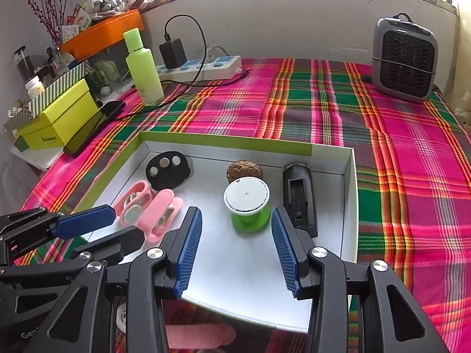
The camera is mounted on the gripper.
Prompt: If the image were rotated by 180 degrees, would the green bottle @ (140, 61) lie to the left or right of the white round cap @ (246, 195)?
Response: Right

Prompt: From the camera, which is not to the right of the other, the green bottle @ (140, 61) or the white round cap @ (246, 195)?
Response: The green bottle

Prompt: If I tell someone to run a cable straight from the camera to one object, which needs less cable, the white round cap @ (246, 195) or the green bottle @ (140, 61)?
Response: The white round cap

